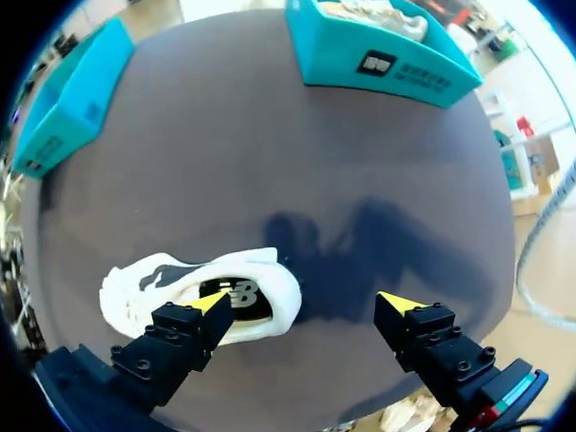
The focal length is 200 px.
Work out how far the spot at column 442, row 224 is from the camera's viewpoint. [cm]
around 28.5 centimetres
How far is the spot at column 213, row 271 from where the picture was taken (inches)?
around 6.5 inches
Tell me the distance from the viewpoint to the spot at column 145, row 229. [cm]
around 23.6 centimetres
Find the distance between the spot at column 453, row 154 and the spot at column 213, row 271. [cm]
around 47.9 centimetres
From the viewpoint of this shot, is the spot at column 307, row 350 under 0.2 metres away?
no
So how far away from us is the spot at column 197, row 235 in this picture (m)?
around 0.244 metres
